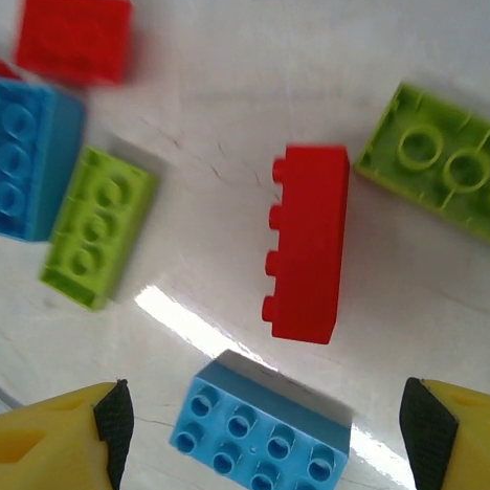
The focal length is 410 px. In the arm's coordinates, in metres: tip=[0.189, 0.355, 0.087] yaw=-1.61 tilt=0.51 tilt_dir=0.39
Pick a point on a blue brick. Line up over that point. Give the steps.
Blue brick: pixel (262, 440)
Spot straight below the gripper: (307, 335)
Gap right in the image ≈ -0.015 m
Gap up in the image ≈ -0.036 m
Image right, in the arm's axes = (cos(yaw), sin(yaw)) = (cos(-1.61), sin(-1.61)) = (-0.039, -0.999)
Image up, in the arm's axes = (-sin(yaw), cos(yaw)) = (0.999, -0.039)
Move = gap right × image right + gap up × image up = -0.015 × (-0.039, -0.999) + (-0.036) × (0.999, -0.039) = (-0.035, 0.016) m
Goal = tip + move = (0.189, 0.355) + (-0.035, 0.016) = (0.154, 0.371) m
Length of the move = √((-0.035)² + 0.016²) = 0.038 m
Lined up before the move (within 0.02 m)? 0.038 ≥ 0.02, so no
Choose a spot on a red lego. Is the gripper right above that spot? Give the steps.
Red lego: pixel (309, 220)
Spot straight below the gripper: (307, 335)
Gap right in the image ≈ 0.005 m
Gap up in the image ≈ 0.044 m
Image right, in the arm's axes = (cos(yaw), sin(yaw)) = (cos(-1.61), sin(-1.61)) = (-0.039, -0.999)
Image up, in the arm's axes = (-sin(yaw), cos(yaw)) = (0.999, -0.039)
Move = gap right × image right + gap up × image up = 0.005 × (-0.039, -0.999) + 0.044 × (0.999, -0.039) = (0.044, -0.007) m
Goal = tip + move = (0.189, 0.355) + (0.044, -0.007) = (0.233, 0.348) m
Length of the move = √(0.044² + (-0.007)²) = 0.045 m
Lined up (within 0.02 m)? 0.045 ≥ 0.02, so no
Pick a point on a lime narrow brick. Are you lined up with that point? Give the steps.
Lime narrow brick: pixel (107, 203)
Spot straight below the gripper: (307, 335)
Gap right in the image ≈ -0.082 m
Gap up in the image ≈ 0.055 m
Image right, in the arm's axes = (cos(yaw), sin(yaw)) = (cos(-1.61), sin(-1.61)) = (-0.039, -0.999)
Image up, in the arm's axes = (-sin(yaw), cos(yaw)) = (0.999, -0.039)
Move = gap right × image right + gap up × image up = -0.082 × (-0.039, -0.999) + 0.055 × (0.999, -0.039) = (0.058, 0.080) m
Goal = tip + move = (0.189, 0.355) + (0.058, 0.080) = (0.247, 0.435) m
Length of the move = √(0.058² + 0.080²) = 0.099 m
Lined up (within 0.02 m)? 0.099 ≥ 0.02, so no
